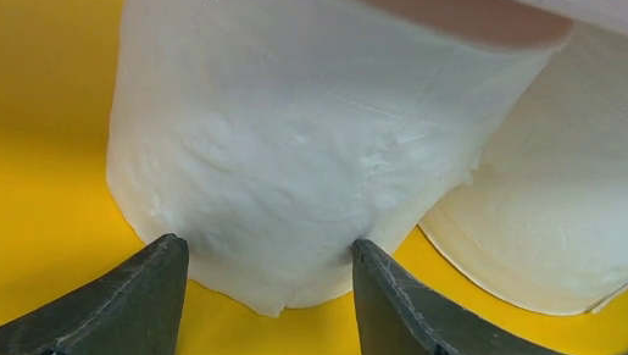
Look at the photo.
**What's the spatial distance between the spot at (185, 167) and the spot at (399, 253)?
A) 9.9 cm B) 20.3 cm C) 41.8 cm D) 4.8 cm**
A) 9.9 cm

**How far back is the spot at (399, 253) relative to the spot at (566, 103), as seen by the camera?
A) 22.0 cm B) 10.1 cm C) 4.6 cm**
C) 4.6 cm

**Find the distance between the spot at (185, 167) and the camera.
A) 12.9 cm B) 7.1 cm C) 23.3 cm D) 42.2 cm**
A) 12.9 cm

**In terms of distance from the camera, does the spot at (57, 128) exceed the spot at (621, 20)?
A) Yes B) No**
A) Yes

